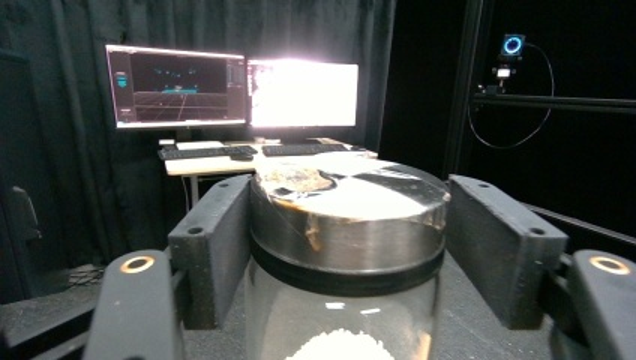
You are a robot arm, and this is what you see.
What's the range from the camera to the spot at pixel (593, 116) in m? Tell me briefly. Roughly 1.02m.
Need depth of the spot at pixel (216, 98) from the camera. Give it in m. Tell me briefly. I'd say 2.02m.
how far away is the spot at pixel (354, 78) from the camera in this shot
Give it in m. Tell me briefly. It's about 2.15m away.
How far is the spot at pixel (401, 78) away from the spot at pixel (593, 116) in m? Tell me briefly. Just about 0.78m.
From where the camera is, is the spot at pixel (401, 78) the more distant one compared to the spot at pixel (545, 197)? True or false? true
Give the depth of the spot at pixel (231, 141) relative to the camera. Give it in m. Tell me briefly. 2.18m from the camera.
